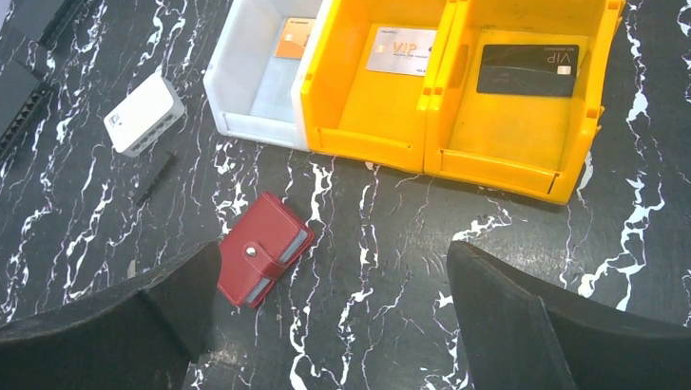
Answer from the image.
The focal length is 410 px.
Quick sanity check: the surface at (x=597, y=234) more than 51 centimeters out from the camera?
no

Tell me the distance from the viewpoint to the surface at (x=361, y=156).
~39.7 centimeters

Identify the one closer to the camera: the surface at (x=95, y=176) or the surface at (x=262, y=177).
the surface at (x=262, y=177)

